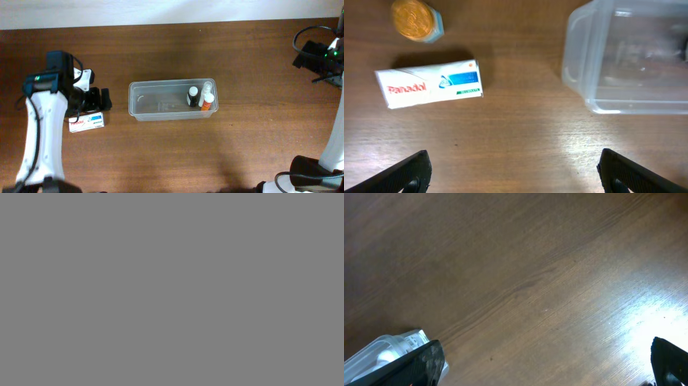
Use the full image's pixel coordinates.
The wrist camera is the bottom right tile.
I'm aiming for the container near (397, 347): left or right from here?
left

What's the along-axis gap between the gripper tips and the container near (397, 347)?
6.9 in

